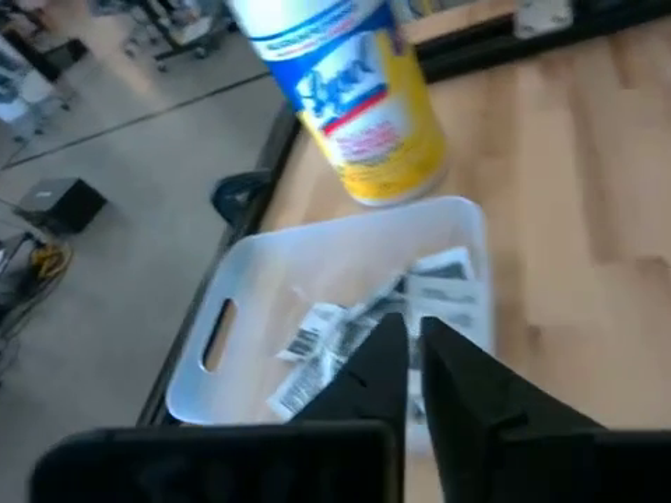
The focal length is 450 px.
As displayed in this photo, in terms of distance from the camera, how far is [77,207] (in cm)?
282.0

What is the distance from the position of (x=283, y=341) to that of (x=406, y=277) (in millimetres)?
130

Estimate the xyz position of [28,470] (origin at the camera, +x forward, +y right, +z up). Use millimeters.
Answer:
(1796, -1156, -829)

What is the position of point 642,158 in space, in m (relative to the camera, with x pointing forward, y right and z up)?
(0.321, 0.232, 0.070)

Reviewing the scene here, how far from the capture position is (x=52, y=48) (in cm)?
484.9

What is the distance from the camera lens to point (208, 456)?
0.120 ft

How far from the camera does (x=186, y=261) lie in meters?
2.187

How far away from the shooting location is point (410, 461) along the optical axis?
270mm

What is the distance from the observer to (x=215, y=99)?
10.688ft

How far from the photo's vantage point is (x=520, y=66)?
462 millimetres

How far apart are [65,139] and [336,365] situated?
15.264 feet

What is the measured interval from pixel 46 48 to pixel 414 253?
576.1 centimetres

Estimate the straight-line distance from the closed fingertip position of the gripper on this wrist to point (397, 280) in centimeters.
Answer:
20.3

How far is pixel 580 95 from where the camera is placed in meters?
0.393

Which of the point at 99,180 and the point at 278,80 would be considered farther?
the point at 99,180

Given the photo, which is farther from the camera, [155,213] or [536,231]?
[155,213]

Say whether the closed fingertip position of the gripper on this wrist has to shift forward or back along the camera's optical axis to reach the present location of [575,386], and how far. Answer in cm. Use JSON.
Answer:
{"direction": "forward", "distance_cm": 14.2}

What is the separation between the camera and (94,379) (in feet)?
6.412

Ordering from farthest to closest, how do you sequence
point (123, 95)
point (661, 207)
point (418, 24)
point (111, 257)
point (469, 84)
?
point (123, 95) → point (111, 257) → point (418, 24) → point (469, 84) → point (661, 207)

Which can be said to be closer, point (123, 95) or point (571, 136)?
point (571, 136)

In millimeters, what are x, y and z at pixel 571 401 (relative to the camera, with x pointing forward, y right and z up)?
(246, 135, -86)

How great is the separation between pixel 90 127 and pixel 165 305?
2.763 metres

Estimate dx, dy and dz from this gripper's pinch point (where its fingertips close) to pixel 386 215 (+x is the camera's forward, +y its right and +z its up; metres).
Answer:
(0.191, 0.015, 0.044)

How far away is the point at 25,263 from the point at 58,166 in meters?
1.436

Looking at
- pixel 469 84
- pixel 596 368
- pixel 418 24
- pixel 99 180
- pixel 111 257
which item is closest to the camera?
pixel 596 368

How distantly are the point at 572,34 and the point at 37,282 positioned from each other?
298.0 centimetres

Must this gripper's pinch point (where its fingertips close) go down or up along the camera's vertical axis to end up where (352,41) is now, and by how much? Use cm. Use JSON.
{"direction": "up", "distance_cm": 16.5}
